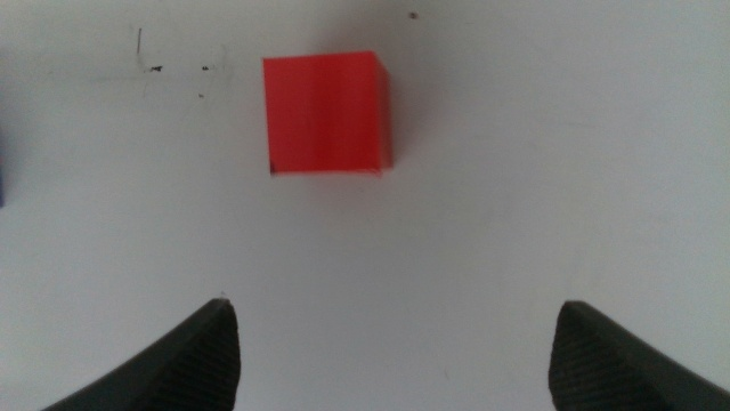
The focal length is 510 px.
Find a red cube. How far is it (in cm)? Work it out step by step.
Pixel: (327, 107)
Edges: (325, 55), (330, 171)
Apparent span = √((330 − 325)² + (171 − 55)²) = 116 px
Actual span ≈ 4.7 cm
Distance = focal length × actual span / apparent span = 510 × 4.7 / 116 = 20.7 cm
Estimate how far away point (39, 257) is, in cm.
29.1
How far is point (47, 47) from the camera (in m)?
0.282
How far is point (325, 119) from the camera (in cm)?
21.1
